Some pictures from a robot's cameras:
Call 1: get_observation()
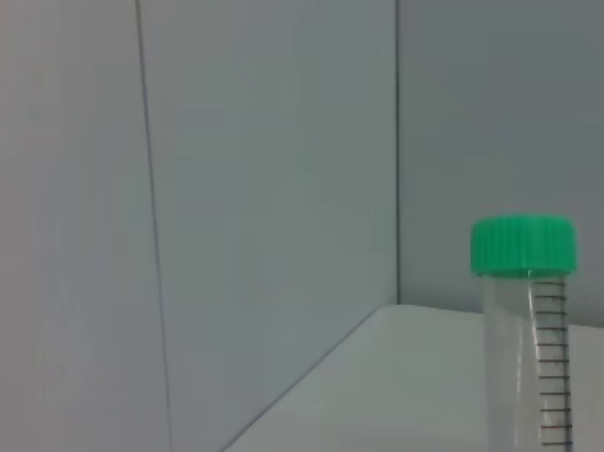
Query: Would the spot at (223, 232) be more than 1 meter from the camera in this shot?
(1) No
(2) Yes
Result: 1
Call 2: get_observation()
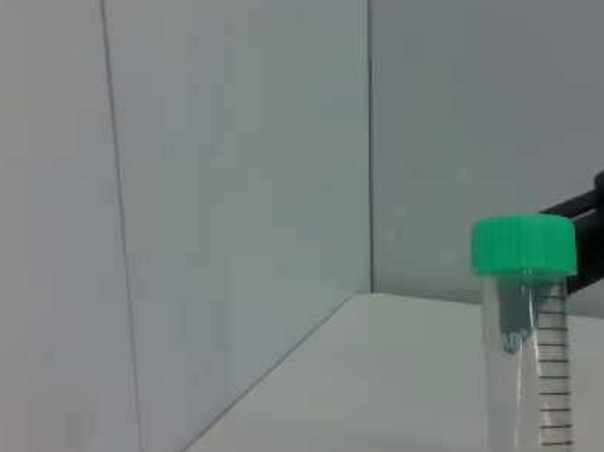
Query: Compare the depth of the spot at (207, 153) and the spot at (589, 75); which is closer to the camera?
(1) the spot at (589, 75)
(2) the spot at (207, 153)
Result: 2
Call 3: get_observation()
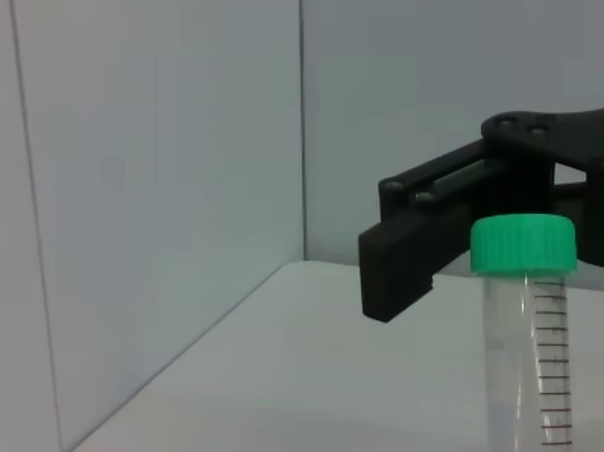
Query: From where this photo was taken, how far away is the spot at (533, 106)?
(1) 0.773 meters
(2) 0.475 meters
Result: 1
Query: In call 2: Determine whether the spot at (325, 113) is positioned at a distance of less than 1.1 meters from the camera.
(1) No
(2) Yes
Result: 2
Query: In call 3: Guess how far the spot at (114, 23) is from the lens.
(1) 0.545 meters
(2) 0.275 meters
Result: 1
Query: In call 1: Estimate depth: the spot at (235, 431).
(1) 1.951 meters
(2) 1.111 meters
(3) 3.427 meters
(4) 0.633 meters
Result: 4
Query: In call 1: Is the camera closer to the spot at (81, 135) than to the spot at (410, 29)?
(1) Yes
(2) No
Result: 1
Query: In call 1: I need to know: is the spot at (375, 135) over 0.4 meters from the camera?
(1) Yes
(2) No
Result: 1
